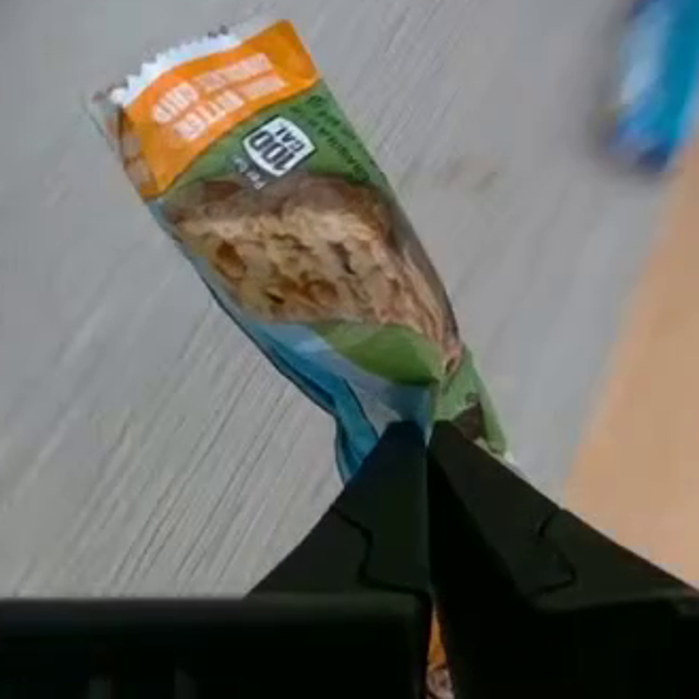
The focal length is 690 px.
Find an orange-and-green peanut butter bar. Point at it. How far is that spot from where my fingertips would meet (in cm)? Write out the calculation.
Where the fingertips would meet: pixel (413, 443), depth ≈ 11.0 cm
Orange-and-green peanut butter bar: pixel (292, 234), depth ≈ 10.0 cm
Ahead = object depth − fingertip depth = 10.0 − 11.0 = -1.0 cm
Right of the fingertips ≈ -1.8 cm
Down from the fingertips ≈ -3.2 cm
Straight-line distance = √(ahead² + right² + down²) = √((-1.0)² + (-1.8)² + (-3.2)²) = 3.8 cm
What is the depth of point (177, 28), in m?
0.289
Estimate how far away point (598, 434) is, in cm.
25.2
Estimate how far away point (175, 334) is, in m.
0.239
